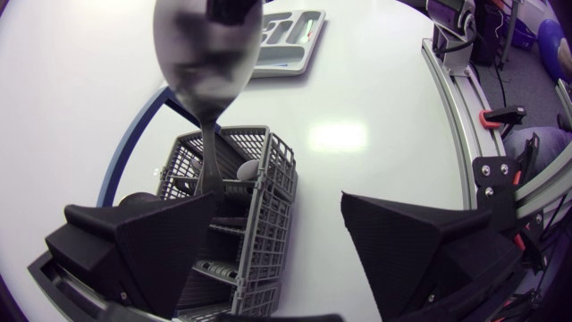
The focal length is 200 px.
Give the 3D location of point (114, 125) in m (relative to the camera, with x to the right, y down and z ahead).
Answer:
(-0.573, -0.072, 0.544)

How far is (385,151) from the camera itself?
0.872 feet

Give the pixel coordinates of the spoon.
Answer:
[207,63]

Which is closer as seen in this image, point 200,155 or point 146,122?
point 146,122

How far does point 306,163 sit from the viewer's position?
1.004 ft

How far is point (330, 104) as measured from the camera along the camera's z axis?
345 millimetres

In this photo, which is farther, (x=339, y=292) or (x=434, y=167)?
(x=434, y=167)

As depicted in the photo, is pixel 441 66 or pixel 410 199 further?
pixel 441 66

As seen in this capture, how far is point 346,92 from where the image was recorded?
1.131 ft

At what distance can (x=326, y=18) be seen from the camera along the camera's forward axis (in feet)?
1.662

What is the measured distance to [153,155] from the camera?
0.478 metres

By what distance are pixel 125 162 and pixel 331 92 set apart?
336 mm

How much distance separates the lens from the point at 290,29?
460 mm

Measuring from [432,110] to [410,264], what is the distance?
321 mm

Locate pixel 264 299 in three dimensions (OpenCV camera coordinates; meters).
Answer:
(-0.014, 0.163, 0.170)

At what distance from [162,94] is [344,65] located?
1.151 feet

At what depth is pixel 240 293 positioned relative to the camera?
0.443 feet

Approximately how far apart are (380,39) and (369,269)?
481mm
